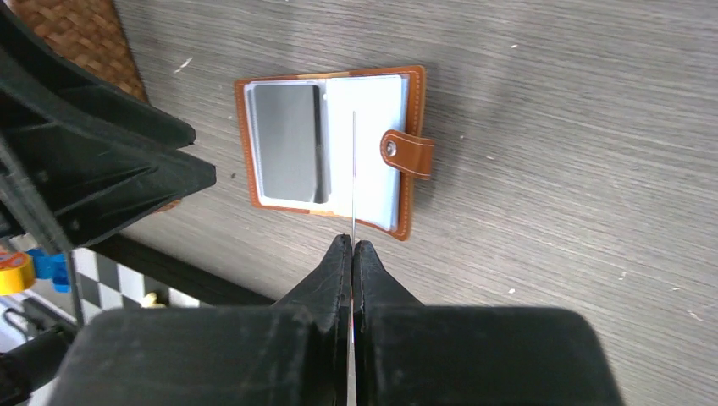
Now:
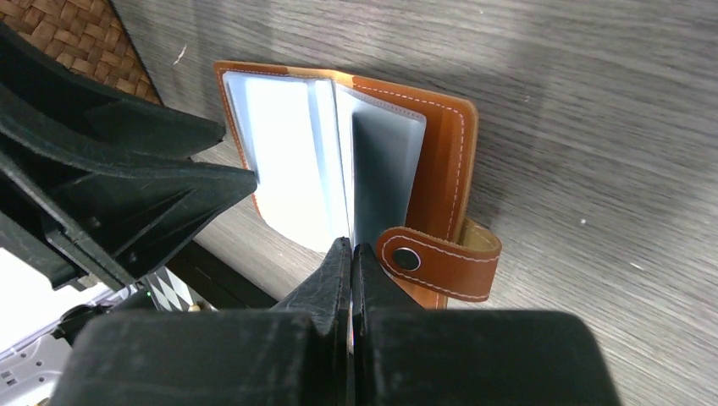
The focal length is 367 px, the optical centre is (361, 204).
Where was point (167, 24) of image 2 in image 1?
[176, 43]
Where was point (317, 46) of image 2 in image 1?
[303, 51]
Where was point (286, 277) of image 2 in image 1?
[247, 252]
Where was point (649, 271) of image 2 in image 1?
[494, 159]
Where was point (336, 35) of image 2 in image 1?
[317, 44]
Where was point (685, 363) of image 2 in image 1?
[519, 215]
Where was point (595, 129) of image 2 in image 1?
[459, 83]
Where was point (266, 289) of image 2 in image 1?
[222, 274]
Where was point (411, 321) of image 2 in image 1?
on the gripper
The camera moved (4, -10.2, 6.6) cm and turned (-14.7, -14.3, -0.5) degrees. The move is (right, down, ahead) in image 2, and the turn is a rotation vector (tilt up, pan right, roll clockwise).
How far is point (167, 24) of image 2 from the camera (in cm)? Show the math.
In image 1: (176, 43)
Lens distortion: small
Corrected for the turn = (176, 43) rotated by (14.7, 14.3, 0.5) degrees = (263, -65)
Parallax in x = 263 - 167 = 96 px
Pixels from centre = 263 - 361 = -98 px
Depth = (focal length * move right - pixels from centre * move ahead) / parallax = (367 * 4 - (-98) * 6.6) / 96 = (1468 - (-646.8)) / 96 = 2114.8 / 96 = 22.0 cm
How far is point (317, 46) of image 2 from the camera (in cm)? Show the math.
In image 1: (303, 51)
Lens distortion: small
Corrected for the turn = (303, 51) rotated by (14.7, 14.3, 0.5) degrees = (396, -74)
Parallax in y = -74 - 46 = -120 px
Pixels from centre = -74 - 204 = -278 px
Depth = (focal length * move down - pixels from centre * move ahead) / parallax = (367 * (-10.2) - (-278) * 6.6) / (-120) = (-3743.4 - (-1834.8)) / (-120) = -1908.6 / (-120) = 15.9 cm
